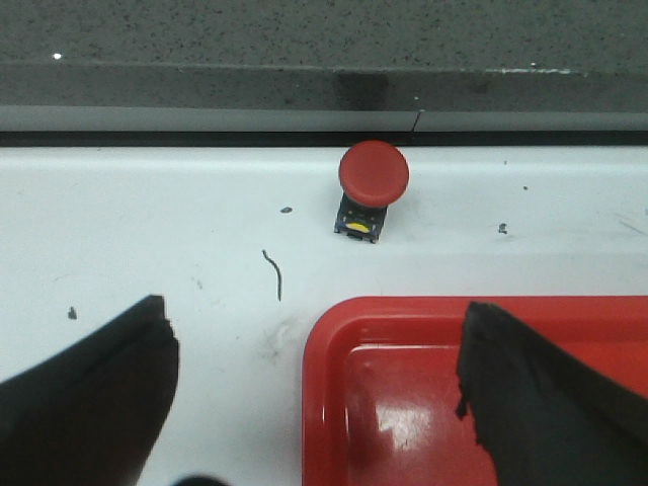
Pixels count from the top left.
I'm wondering how far pixel x=627, y=424 is from pixel x=504, y=213. (in inches)
Answer: 11.3 inches
What depth does the camera see pixel x=29, y=355 at (inches)?
Answer: 11.8 inches
Which sits further from the lens, pixel x=428, y=247 or pixel x=627, y=424?
Answer: pixel x=428, y=247
I'd like the distance from the camera to pixel x=504, y=213. (in inches)
Answer: 13.3 inches
Give me the depth of pixel x=614, y=365. (in inches)
Answer: 11.8 inches
From the camera's point of view, is pixel x=131, y=367 or pixel x=270, y=299 farther away?
Answer: pixel x=270, y=299
